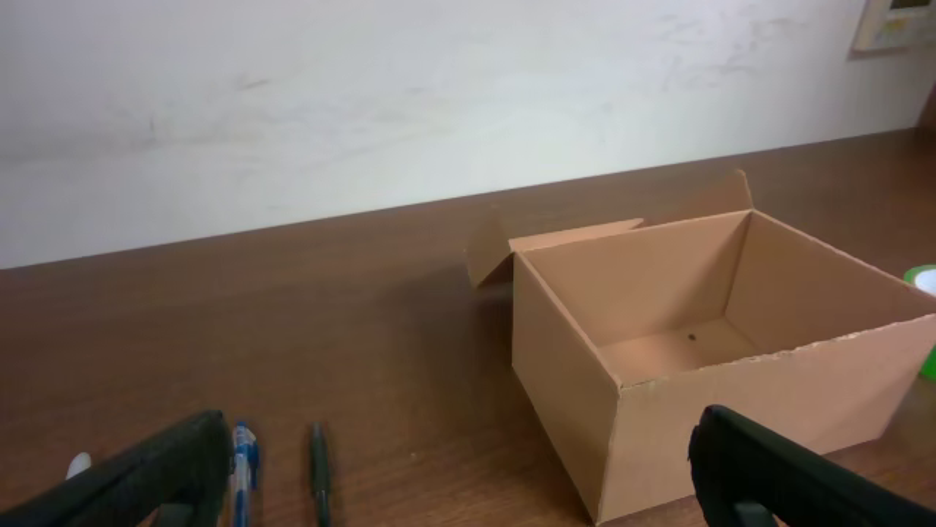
If you had to nudge the blue pen at (244, 439) out of the gripper's reach, which direction, left or right, in the camera frame would you nudge it?
Left.

Would the centre of the photo get closer to the blue pen at (244, 439) if the blue pen at (244, 439) were nudged slightly rightward?
Yes.

